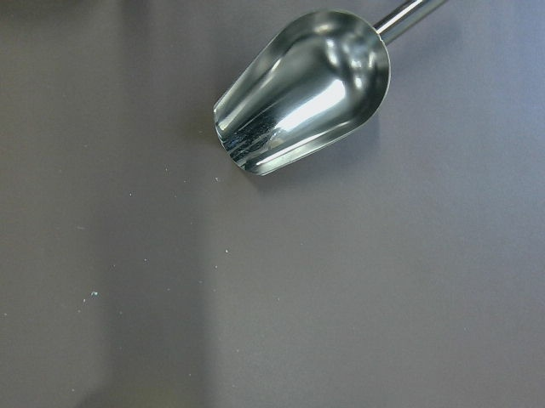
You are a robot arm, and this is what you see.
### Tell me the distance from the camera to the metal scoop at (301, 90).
around 31.9 centimetres

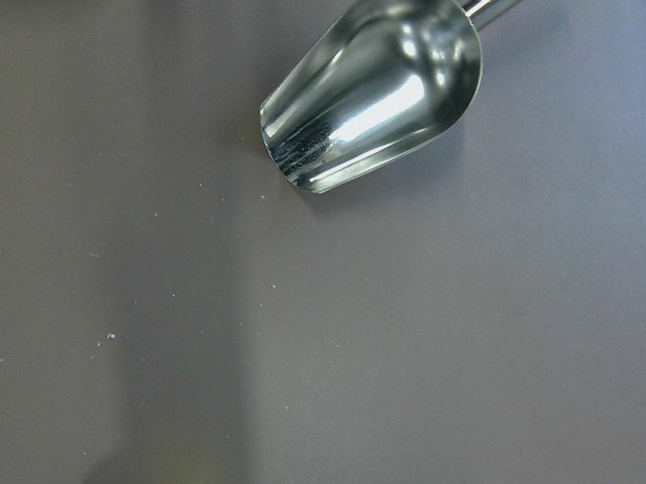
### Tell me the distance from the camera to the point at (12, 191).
around 32.5 centimetres

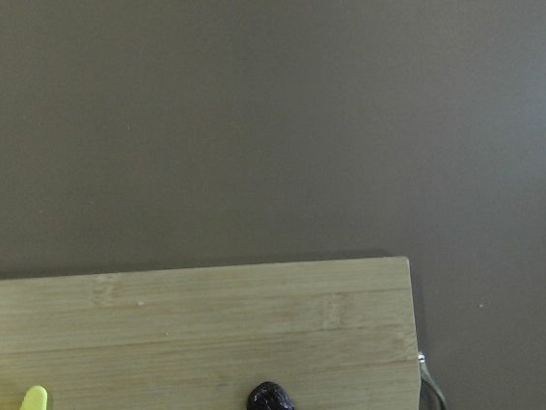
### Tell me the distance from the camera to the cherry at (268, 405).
around 24.3 centimetres

